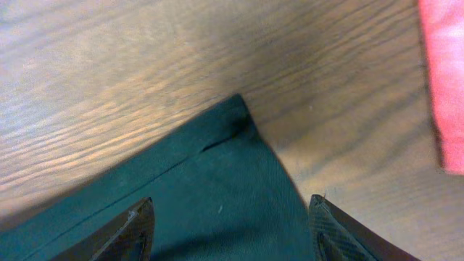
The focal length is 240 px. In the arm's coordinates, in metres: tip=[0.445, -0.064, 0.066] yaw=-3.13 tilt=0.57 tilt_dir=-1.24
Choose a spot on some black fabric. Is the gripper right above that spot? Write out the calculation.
Black fabric: at (230, 211)
Going straight down, the gripper lands at: (251, 189)
Gap right in the image ~ -0.015 m
Gap up in the image ~ -0.016 m
Image right, in the arm's axes = (cos(yaw), sin(yaw)) = (cos(-3.13), sin(-3.13)) = (-1.000, -0.012)
Image up, in the arm's axes = (-sin(yaw), cos(yaw)) = (0.012, -1.000)
Move = gap right * image right + gap up * image up = -0.015 * (-1.000, -0.012) + (-0.016) * (0.012, -1.000) = (0.015, 0.016) m
Goal = tip + move = (0.445, -0.064) + (0.015, 0.016) = (0.460, -0.048) m
Distance to move = sqrt(0.015**2 + 0.016**2) = 0.022 m
Lined up (within 0.02 m)? 0.022 >= 0.02, so no
